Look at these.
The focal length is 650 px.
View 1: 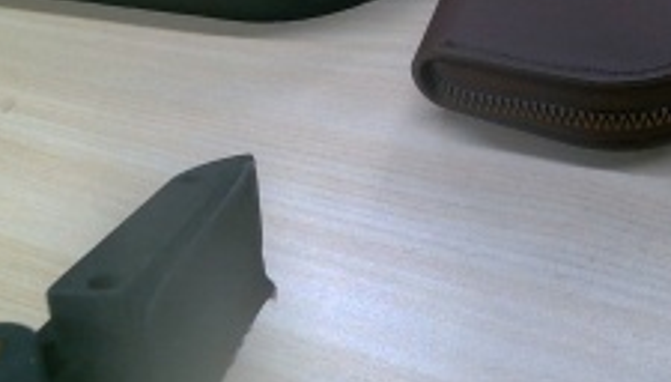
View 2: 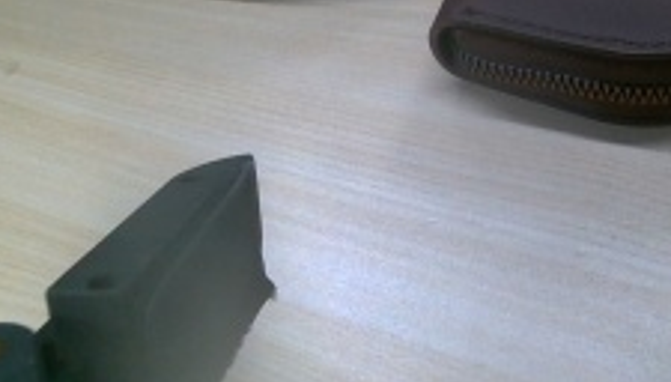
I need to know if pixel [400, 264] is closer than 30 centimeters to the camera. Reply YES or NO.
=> YES
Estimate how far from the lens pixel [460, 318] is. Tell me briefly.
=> 14.7 centimeters, roughly.
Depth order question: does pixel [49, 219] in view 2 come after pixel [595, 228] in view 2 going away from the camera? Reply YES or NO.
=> YES
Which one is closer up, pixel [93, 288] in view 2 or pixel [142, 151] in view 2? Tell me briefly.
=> Going with pixel [93, 288] in view 2.
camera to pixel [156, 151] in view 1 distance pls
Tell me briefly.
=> Estimated at 21.6 centimeters.
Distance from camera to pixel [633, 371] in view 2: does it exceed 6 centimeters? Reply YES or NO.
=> YES
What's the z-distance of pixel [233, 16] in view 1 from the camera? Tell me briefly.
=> Roughly 23.4 centimeters.
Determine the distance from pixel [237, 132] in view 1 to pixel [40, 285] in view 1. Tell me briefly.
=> Straight line: 6.9 centimeters.
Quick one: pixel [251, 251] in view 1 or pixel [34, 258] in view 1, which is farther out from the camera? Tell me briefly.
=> I think pixel [34, 258] in view 1.
